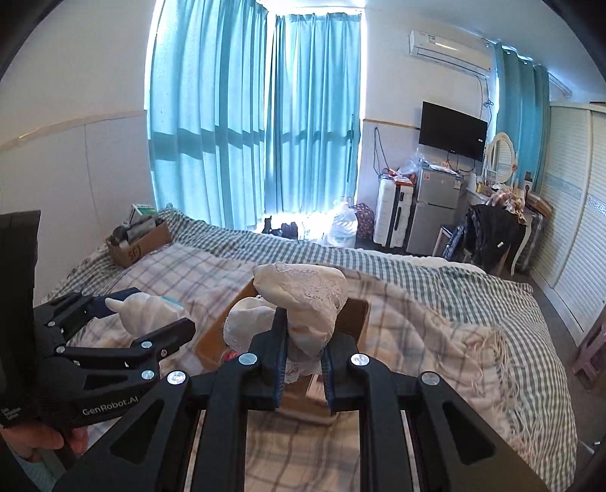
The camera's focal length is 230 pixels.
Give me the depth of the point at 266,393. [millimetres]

From the viewpoint of this photo, the point at 266,393 is 66 mm away.

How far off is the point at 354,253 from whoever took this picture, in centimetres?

The point at 354,253 lies at roughly 69.8 cm from the camera.

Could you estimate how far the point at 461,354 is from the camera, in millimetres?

Looking through the camera, the point at 461,354 is about 330 mm away.

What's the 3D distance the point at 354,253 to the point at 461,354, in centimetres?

The straight-line distance between the point at 354,253 and the point at 461,354 is 43.6 cm.

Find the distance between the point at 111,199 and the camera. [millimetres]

The camera is separated from the point at 111,199 by 676 mm.

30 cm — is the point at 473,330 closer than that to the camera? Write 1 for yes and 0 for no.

0

